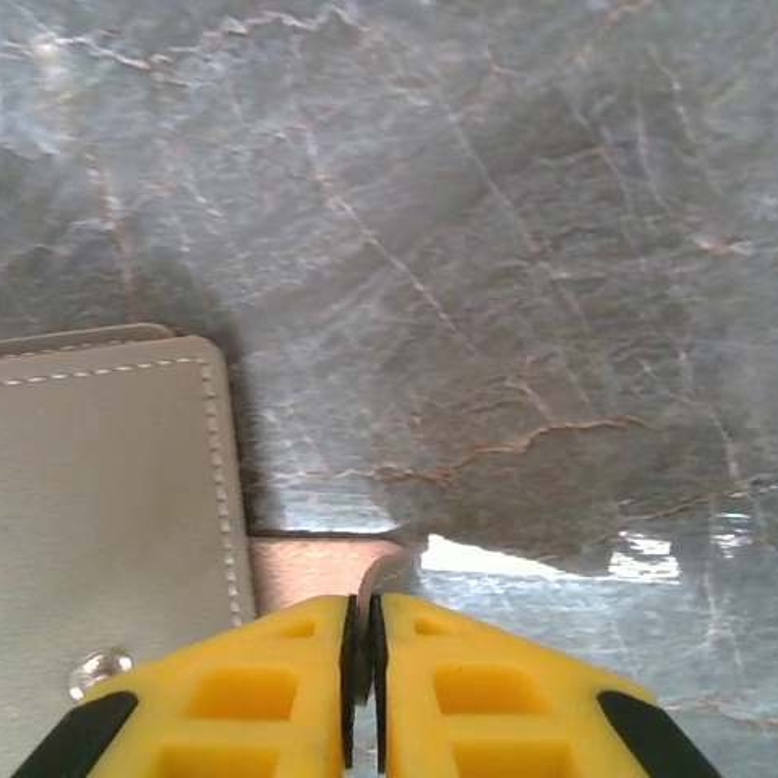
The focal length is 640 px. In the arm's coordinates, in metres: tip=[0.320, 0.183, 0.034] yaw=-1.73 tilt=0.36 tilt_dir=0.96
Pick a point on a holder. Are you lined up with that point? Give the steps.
Holder: pixel (34, 517)
Going straight down, the gripper lands at: (399, 559)
Error right in the image: about -0.054 m
Error up in the image: about 0.011 m
Image right, in the arm's axes = (cos(yaw), sin(yaw)) = (cos(-1.73), sin(-1.73)) = (-0.159, -0.987)
Image up, in the arm's axes = (-sin(yaw), cos(yaw)) = (0.987, -0.159)
Move = error right * image right + error up * image up = -0.054 * (-0.159, -0.987) + 0.011 * (0.987, -0.159) = (0.019, 0.052) m
Goal = tip + move = (0.320, 0.183) + (0.019, 0.052) = (0.339, 0.235) m
Distance to move = sqrt(0.019^2 + 0.052^2) = 0.055 m
Lined up (within 0.02 m)? 0.055 >= 0.02, so no
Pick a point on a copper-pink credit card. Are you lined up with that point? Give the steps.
Copper-pink credit card: pixel (308, 576)
Going straight down, the gripper lands at: (399, 559)
Error right in the image: about -0.016 m
Error up in the image: about -0.006 m
Image right, in the arm's axes = (cos(yaw), sin(yaw)) = (cos(-1.73), sin(-1.73)) = (-0.159, -0.987)
Image up, in the arm's axes = (-sin(yaw), cos(yaw)) = (0.987, -0.159)
Move = error right * image right + error up * image up = -0.016 * (-0.159, -0.987) + (-0.006) * (0.987, -0.159) = (-0.003, 0.017) m
Goal = tip + move = (0.320, 0.183) + (-0.003, 0.017) = (0.317, 0.200) m
Distance to move = sqrt((-0.003)^2 + 0.017^2) = 0.017 m
Lined up (within 0.02 m)? 0.017 < 0.02, so yes
